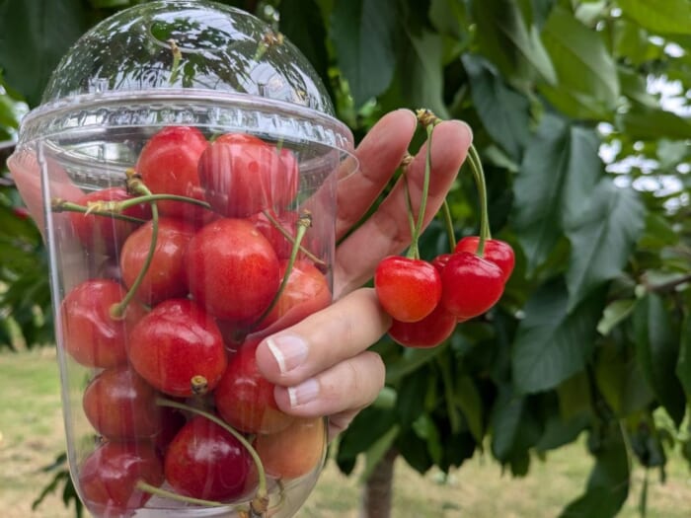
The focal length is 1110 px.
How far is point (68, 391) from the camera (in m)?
0.328
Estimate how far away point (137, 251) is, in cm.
30.2
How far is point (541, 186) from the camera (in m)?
0.474
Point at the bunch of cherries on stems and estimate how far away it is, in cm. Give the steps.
Position in the image: (445, 273)
Edge pixels: (422, 346), (473, 147)
Size in the image = √((473 − 422)² + (346 − 147)²) = 205 px
Actual size ≈ 6.2 cm
Depth = focal length × actual size ÷ size in the image = 1110 × 6.2 ÷ 205 = 33.6 cm
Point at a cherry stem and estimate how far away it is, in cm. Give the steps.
Position in the image: (150, 255)
Edge pixels: (120, 318), (142, 182)
Size in the image = √((142 − 120)² + (318 − 182)²) = 138 px
Actual size ≈ 3.8 cm
Depth = focal length × actual size ÷ size in the image = 1110 × 3.8 ÷ 138 = 30.6 cm
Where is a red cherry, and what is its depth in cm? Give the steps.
Position in the image: (232, 269)
Edge pixels: (211, 222), (253, 319)
Size in the image = √((253 − 211)² + (319 − 222)²) = 106 px
Actual size ≈ 2.9 cm
Depth = focal length × actual size ÷ size in the image = 1110 × 2.9 ÷ 106 = 30.4 cm
